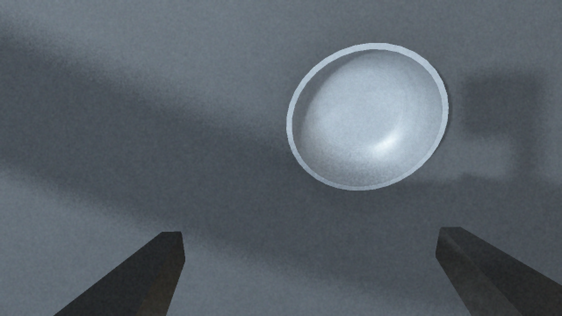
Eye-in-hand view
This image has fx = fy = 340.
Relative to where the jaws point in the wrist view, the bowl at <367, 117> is 0.018 m up.
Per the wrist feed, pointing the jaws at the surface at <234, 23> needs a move up.
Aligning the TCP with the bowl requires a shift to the right.
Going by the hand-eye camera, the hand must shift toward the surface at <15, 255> down.
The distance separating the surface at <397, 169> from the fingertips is 0.109 m.
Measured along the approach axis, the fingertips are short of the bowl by 0.103 m.
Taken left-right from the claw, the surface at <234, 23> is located 0.035 m left.
